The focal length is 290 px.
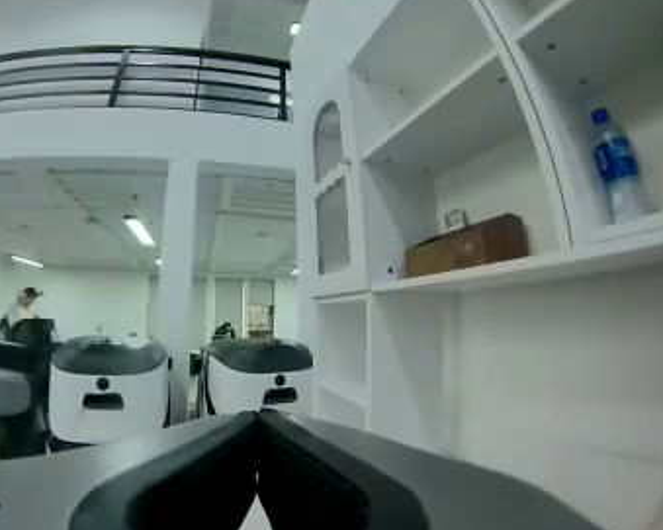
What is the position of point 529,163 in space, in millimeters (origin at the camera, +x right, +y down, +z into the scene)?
(435, -212, 589)

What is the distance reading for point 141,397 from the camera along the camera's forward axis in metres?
0.995

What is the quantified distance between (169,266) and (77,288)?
3.563 meters

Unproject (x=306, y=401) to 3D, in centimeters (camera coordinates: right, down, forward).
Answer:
(-10.3, 65.7, 134.1)

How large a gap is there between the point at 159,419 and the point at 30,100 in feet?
10.285

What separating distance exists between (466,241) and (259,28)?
4197 mm

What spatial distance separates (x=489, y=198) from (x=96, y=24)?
14.070ft

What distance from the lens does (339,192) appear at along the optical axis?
2.681 ft

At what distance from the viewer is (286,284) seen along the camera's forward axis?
4616mm

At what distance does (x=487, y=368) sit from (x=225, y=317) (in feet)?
13.701

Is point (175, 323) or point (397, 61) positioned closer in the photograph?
point (397, 61)

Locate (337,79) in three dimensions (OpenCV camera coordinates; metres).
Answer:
(0.039, -0.566, 0.821)

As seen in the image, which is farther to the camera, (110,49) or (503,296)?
(110,49)

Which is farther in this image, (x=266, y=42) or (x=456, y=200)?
(x=266, y=42)

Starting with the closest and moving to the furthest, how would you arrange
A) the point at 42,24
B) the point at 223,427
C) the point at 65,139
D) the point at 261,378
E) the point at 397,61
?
1. the point at 223,427
2. the point at 397,61
3. the point at 261,378
4. the point at 65,139
5. the point at 42,24

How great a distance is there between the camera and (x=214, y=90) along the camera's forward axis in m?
2.395

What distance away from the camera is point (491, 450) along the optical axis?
0.642 m

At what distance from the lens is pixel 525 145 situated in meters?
0.592

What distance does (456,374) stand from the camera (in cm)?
78.4

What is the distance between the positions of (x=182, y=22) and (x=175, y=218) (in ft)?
8.942

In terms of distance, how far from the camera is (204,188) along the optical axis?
8.762ft

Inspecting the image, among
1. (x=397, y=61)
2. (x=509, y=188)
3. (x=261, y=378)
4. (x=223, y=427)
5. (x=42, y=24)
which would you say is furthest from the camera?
(x=42, y=24)

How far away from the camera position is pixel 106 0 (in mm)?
2174
